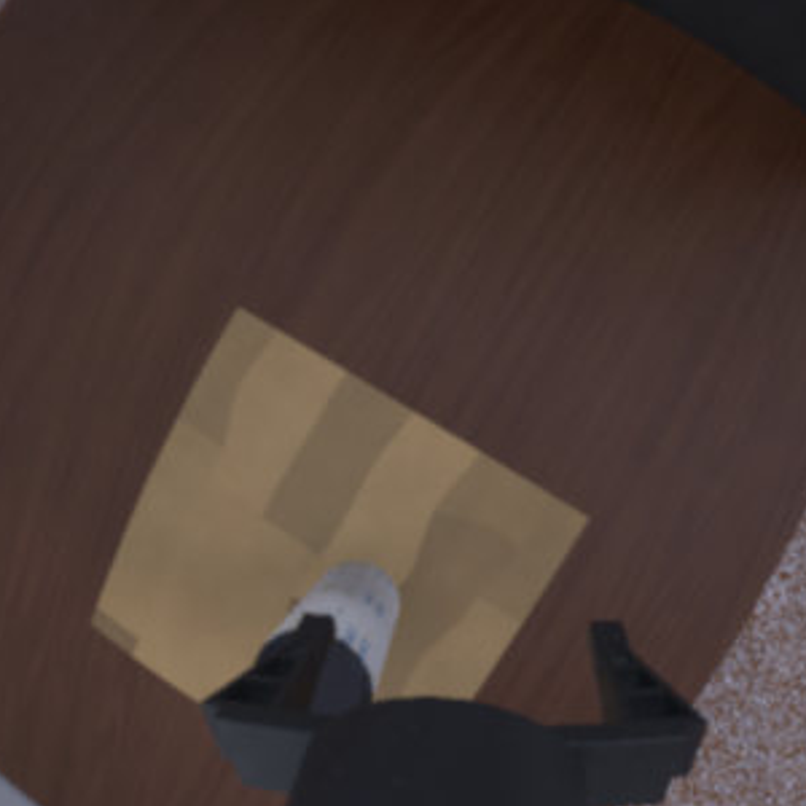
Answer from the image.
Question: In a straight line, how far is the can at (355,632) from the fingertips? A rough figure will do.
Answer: 0.10 m

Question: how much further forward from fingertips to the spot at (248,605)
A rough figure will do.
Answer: 0.16 m

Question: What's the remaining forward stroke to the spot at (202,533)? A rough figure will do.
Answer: 0.17 m

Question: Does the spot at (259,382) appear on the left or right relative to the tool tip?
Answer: Left

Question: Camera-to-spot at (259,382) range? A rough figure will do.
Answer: 0.33 m

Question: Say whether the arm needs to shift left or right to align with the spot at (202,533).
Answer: Left

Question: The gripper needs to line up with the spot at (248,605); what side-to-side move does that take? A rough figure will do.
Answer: 0.15 m to the left

